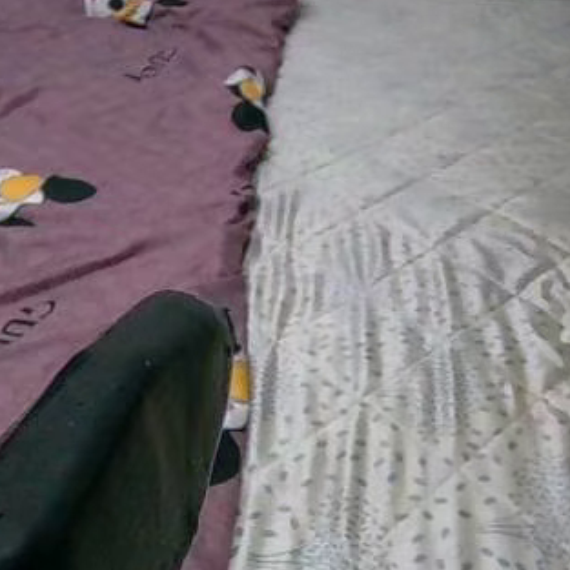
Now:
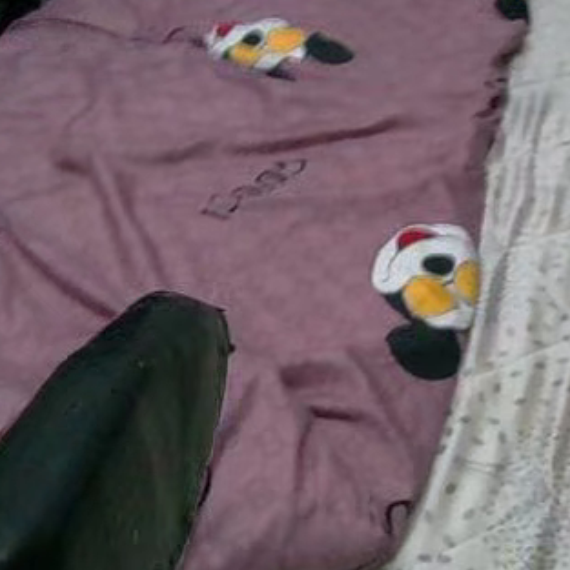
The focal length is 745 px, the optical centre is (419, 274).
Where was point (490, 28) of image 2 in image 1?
[230, 141]
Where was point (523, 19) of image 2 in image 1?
[261, 128]
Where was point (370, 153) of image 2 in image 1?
[122, 280]
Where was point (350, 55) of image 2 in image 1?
[92, 190]
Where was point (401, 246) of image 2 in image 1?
hidden
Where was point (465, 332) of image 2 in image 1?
[242, 430]
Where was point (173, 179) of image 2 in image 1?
out of view
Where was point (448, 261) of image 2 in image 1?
hidden
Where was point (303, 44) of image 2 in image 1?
[40, 188]
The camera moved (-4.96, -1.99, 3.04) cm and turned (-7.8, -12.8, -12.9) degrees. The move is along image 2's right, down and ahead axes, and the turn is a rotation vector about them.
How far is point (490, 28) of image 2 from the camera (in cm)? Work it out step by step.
In image 1: (230, 141)
Lens distortion: small
Without the rotation = (230, 141) rotated by (7.8, 12.8, 12.9) degrees = (441, 17)
Shift in x = 441 - 490 = -49 px
Pixels from centre = 441 - 419 = 22 px
Depth = (focal length × move right - pixels from centre × move ahead) / shift = (745 × (-4.96) - 22 × 3.04) / (-49) = (-3695.2 - 66.88) / (-49) = -3762.08 / (-49) = 76.8 cm
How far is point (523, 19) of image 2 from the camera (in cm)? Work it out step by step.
In image 1: (261, 128)
Lens distortion: small
Without the rotation = (261, 128) rotated by (7.8, 12.8, 12.9) degrees = (475, 9)
Shift in x = 475 - 523 = -48 px
Pixels from centre = 475 - 419 = 56 px
Depth = (focal length × move right - pixels from centre × move ahead) / shift = (745 × (-4.96) - 56 × 3.04) / (-48) = (-3695.2 - 170.24) / (-48) = -3865.44 / (-48) = 80.5 cm
